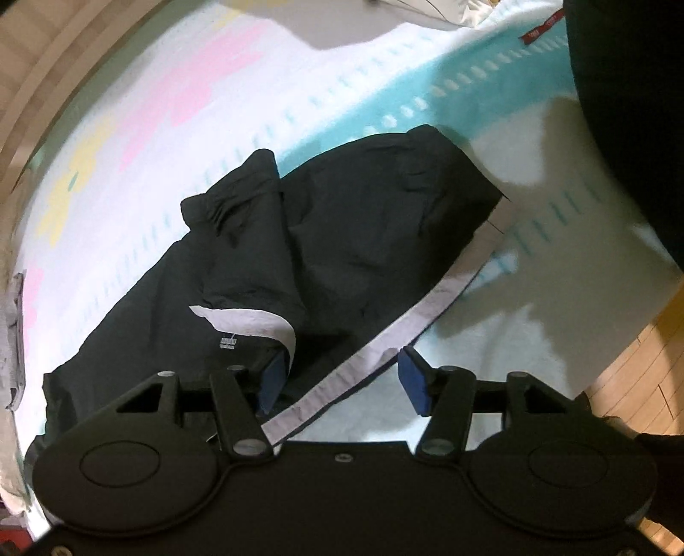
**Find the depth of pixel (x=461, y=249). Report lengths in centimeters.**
19.2 cm

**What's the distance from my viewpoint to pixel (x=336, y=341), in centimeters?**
19.0 cm

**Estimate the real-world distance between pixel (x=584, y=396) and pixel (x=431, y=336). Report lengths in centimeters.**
11.0 cm

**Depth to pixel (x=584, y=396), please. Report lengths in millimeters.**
148 mm

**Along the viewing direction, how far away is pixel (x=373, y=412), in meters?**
0.188 m

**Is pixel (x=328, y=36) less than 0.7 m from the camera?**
yep

